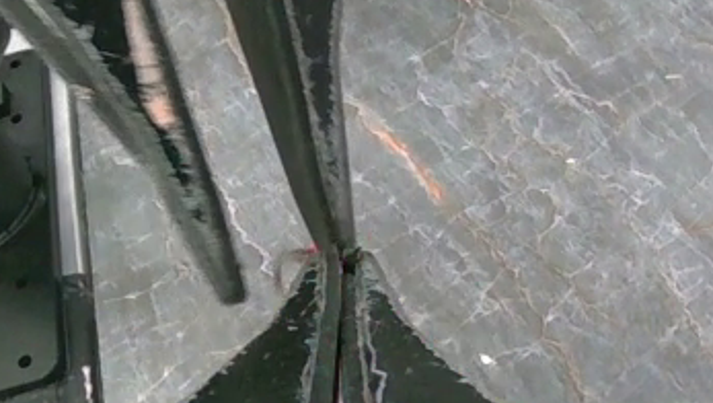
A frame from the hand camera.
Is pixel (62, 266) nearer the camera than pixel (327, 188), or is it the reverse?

That would be pixel (327, 188).

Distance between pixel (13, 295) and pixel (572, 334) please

Around 24.7 centimeters.

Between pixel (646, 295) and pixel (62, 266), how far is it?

Just about 26.3 centimeters.

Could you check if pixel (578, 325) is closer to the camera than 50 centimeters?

yep

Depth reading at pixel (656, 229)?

Around 39.1 centimeters.

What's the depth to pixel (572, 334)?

About 37.0 centimeters.

